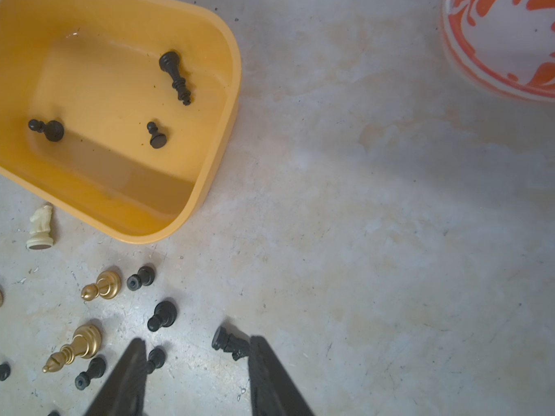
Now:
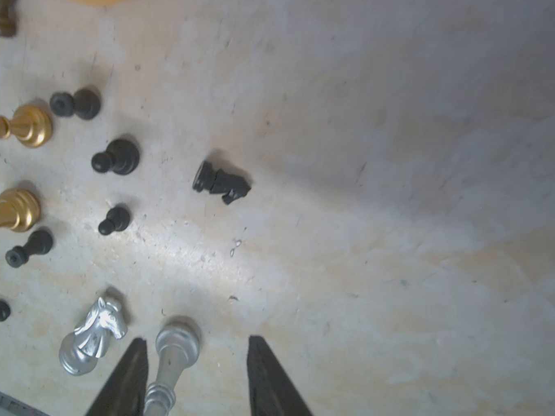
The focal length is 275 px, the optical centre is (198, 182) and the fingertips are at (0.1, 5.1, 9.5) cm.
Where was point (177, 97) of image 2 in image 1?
[205, 279]
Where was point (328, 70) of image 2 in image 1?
[302, 278]
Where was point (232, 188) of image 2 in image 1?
[239, 349]
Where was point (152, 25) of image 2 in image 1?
[193, 234]
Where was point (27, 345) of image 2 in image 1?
out of view
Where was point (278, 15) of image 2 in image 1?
[270, 241]
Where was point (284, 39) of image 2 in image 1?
[274, 256]
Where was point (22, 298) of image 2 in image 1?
[72, 411]
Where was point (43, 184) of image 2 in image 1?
[107, 323]
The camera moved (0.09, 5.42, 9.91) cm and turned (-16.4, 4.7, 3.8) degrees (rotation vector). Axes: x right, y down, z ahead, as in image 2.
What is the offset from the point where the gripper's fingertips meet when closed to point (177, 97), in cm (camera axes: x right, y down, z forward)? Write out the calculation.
Match in image 1: (205, 279)
Lens distortion: small, but non-square pixels can throw off triangulation
Estimated depth ≈ 15.8 cm
Right of the camera ≈ -1.2 cm
Down from the camera ≈ -4.6 cm
Offset = (right, down, depth) - fingertips = (-1.2, -4.6, 15.8) - (0.1, 5.1, 9.5) = (-1.3, -9.7, 6.3) cm
Would the fingertips close on that exact spot? no
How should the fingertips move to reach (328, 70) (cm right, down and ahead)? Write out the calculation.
Match in image 1: (302, 278)
Lens distortion: small, but non-square pixels can throw off triangulation
Estimated depth ≈ 14.0 cm
Right of the camera ≈ 6.6 cm
Down from the camera ≈ -5.3 cm
Offset = (right, down, depth) - fingertips = (6.6, -5.3, 14.0) - (0.1, 5.1, 9.5) = (6.5, -10.4, 4.5) cm
Would the fingertips close on that exact spot? no
